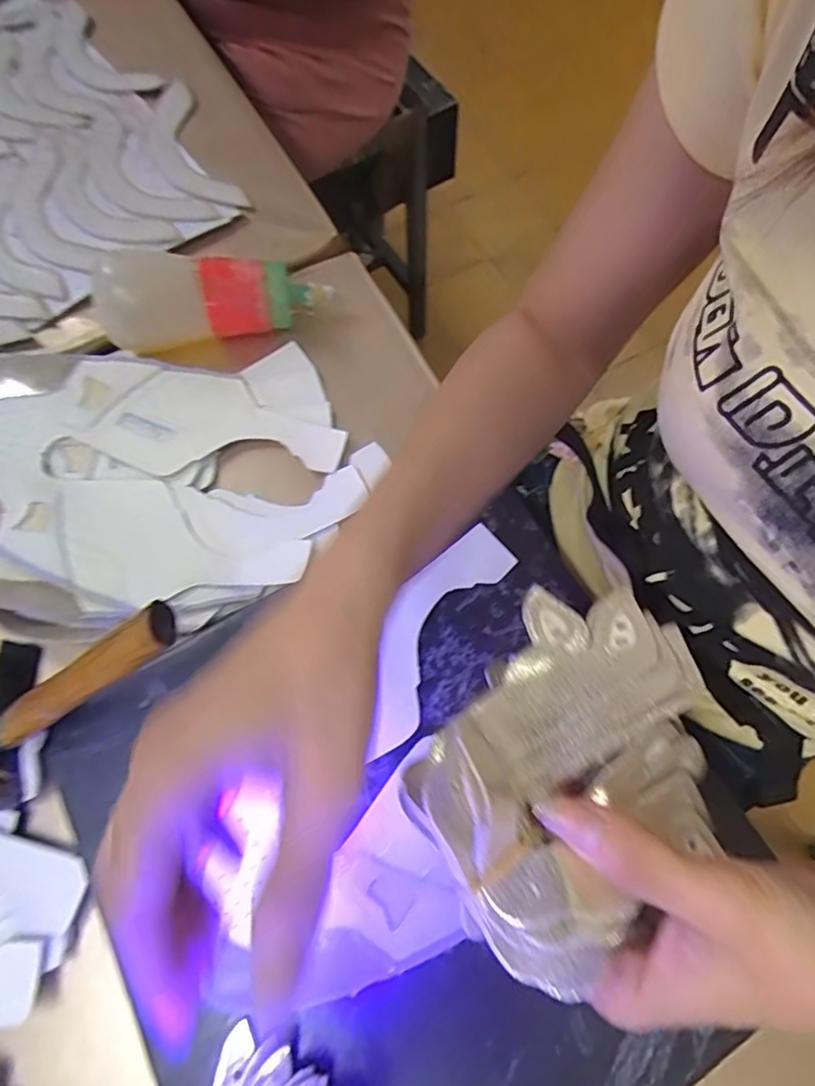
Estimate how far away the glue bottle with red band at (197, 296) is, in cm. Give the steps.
Edge pixels: (92, 293), (331, 293)
Actual size: about 16.9 cm
Size in pixels = 331 - 92 = 239 px
Focal length: about 580 px
Depth = focal length * actual size / size in pixels = 580 * 16.9 / 239 = 41.0 cm
